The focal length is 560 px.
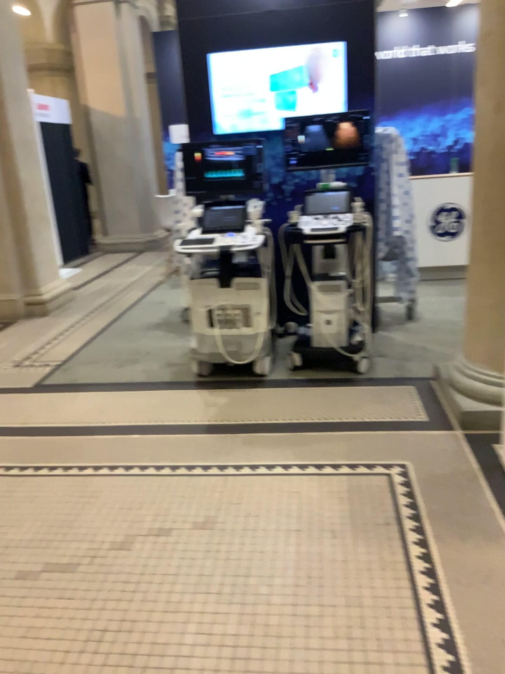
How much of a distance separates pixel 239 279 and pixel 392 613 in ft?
8.12

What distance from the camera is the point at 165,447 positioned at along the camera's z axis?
9.86 ft

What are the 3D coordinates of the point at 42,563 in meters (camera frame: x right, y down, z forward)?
(-0.81, 0.90, 2.18)

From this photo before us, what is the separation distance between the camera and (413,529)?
223cm

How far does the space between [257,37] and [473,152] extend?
6.80 ft

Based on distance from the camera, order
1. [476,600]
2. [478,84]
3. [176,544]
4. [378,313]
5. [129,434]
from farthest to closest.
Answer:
[378,313], [129,434], [478,84], [176,544], [476,600]

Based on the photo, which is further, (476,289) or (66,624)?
(476,289)

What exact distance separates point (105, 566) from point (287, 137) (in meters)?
3.05

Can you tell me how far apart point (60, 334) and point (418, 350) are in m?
3.01

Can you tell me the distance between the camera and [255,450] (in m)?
2.91

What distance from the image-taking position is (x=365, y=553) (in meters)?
2.12

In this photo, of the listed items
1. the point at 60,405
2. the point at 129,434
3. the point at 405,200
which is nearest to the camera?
the point at 129,434

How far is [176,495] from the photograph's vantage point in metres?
2.56

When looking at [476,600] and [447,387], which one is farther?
[447,387]

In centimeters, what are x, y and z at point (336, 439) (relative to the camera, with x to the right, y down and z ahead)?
(45, 57, 295)

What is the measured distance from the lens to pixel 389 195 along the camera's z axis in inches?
166

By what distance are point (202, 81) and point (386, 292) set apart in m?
2.19

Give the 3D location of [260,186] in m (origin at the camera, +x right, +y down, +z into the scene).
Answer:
(0.06, -0.96, 3.78)

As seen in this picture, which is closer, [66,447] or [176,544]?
[176,544]

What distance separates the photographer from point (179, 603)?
1939mm

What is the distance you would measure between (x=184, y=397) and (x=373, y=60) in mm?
2678

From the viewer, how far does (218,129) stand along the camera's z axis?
4172 mm

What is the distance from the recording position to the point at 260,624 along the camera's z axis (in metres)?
1.82
